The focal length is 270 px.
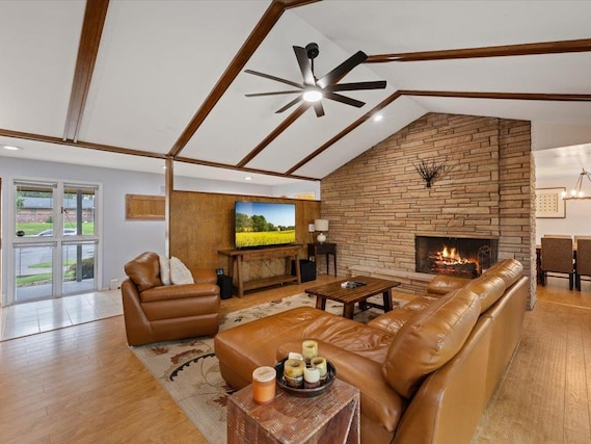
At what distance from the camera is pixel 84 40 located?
241 cm

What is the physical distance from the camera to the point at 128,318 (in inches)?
110

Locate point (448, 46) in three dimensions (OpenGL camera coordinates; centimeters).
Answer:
(141, 161, -248)

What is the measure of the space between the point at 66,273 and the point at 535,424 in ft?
22.3

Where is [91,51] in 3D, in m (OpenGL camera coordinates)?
(-1.82, 1.53, -2.53)

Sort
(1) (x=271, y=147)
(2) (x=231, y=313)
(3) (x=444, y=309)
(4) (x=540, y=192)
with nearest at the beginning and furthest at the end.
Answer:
(3) (x=444, y=309) → (2) (x=231, y=313) → (1) (x=271, y=147) → (4) (x=540, y=192)

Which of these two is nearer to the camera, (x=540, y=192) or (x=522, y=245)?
(x=522, y=245)

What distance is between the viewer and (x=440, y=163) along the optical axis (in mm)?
4715

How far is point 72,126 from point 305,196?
553 centimetres

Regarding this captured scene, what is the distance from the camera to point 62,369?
97.5 inches

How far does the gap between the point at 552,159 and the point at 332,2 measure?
468 cm

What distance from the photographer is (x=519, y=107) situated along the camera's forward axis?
11.0 ft

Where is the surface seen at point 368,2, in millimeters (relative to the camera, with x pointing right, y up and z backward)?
(589, 1759, -2184)

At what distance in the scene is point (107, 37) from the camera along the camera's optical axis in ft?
8.07

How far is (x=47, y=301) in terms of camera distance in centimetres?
477

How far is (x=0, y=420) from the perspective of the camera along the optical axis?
187cm

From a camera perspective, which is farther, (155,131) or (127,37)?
(155,131)

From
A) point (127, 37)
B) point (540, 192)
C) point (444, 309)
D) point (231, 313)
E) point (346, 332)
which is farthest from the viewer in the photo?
point (540, 192)

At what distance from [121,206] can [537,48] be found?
21.8ft

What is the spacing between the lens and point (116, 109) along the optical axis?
3.34 metres

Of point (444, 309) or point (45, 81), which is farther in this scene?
point (45, 81)

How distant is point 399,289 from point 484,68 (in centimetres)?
365

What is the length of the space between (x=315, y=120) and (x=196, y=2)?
7.77 ft
